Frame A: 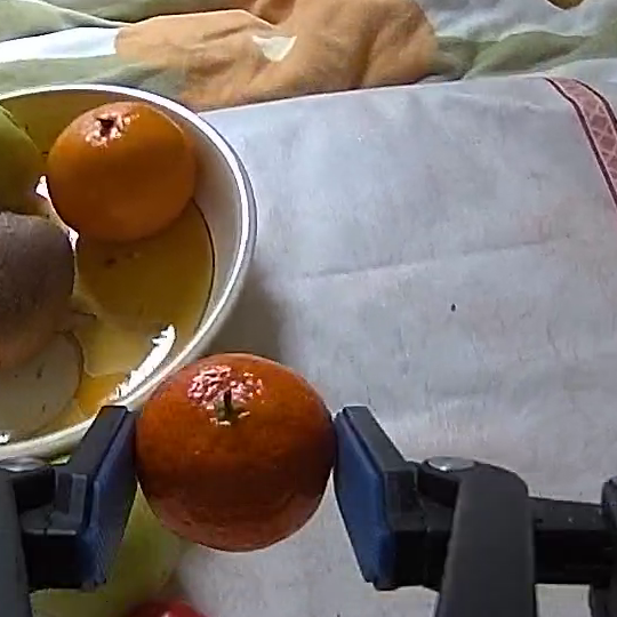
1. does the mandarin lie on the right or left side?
Left.
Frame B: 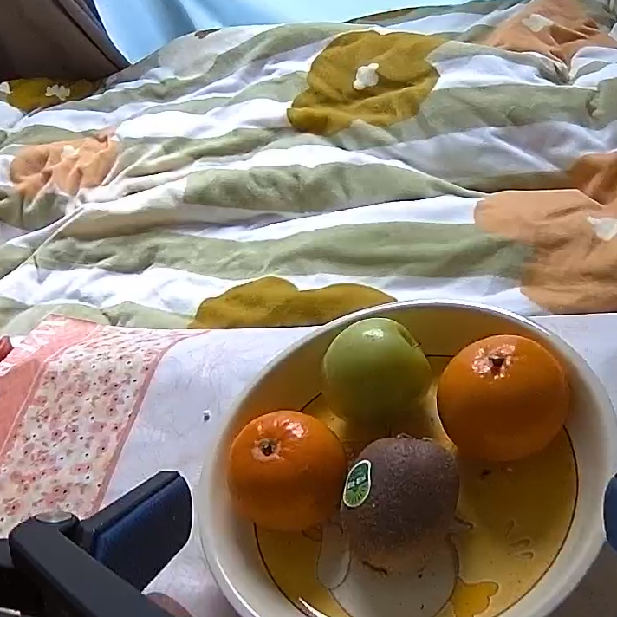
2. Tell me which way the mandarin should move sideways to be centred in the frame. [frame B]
Left.
